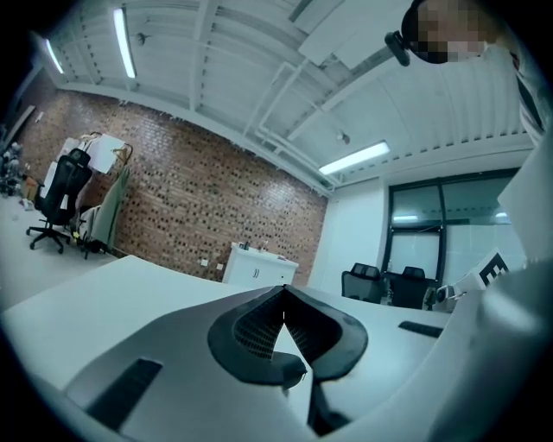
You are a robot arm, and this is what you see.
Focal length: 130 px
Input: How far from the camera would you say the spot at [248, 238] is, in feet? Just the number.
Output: 6.8
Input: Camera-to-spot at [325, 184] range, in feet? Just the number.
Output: 9.9
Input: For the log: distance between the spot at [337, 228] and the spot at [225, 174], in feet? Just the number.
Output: 7.5
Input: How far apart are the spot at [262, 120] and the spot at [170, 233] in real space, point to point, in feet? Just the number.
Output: 6.9
